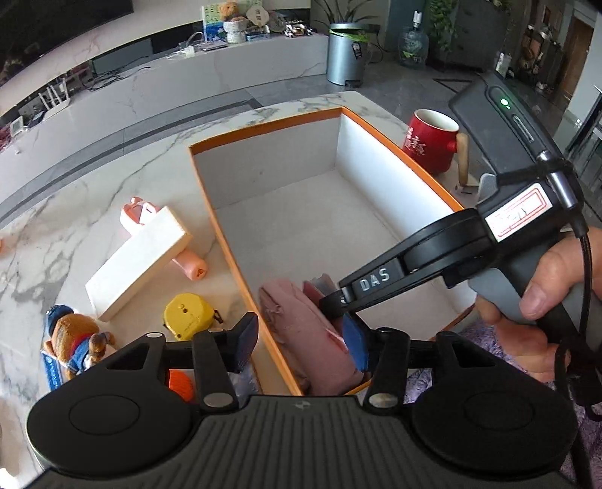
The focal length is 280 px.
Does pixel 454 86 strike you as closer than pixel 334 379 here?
No

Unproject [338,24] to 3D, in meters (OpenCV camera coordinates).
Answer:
(0.227, -1.418, 1.323)

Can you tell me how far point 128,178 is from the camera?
1.445 ft

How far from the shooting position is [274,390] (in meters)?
0.255

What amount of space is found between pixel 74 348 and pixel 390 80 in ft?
7.456

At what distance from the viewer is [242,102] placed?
1452 millimetres

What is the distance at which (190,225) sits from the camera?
14.78 inches

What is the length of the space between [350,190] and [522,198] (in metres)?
0.334

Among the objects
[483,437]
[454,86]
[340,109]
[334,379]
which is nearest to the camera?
[483,437]

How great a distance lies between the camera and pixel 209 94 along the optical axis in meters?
1.497

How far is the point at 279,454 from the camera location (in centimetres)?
4.4

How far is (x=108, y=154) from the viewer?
3.959 feet

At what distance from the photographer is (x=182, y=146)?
490mm

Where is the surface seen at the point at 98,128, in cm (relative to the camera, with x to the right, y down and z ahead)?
(-121.9, -73.4, 123.7)

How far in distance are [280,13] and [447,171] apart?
6.103 ft

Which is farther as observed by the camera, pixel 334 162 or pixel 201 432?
pixel 334 162

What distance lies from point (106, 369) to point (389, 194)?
13.60 inches
